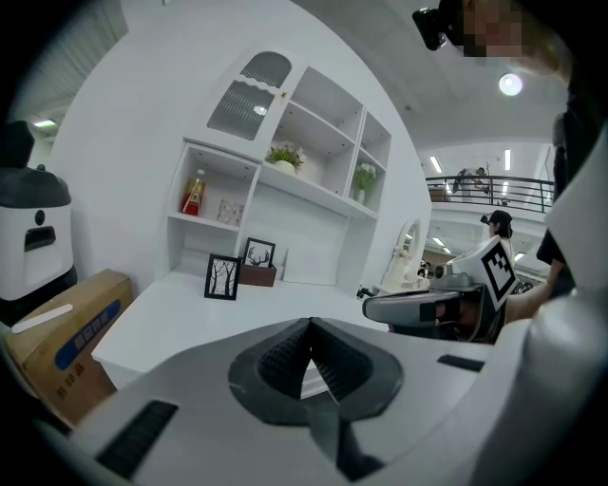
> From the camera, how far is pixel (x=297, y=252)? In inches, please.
Approximately 34.4 inches.
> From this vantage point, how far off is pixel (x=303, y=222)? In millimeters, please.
Approximately 862 millimeters.
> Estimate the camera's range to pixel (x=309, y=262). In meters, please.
Approximately 0.908 meters.
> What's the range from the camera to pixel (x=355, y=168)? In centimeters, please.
Approximately 76.8 centimeters.
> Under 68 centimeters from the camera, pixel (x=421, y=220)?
No.
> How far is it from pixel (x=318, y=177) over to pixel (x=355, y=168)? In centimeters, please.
Approximately 23.1 centimeters.
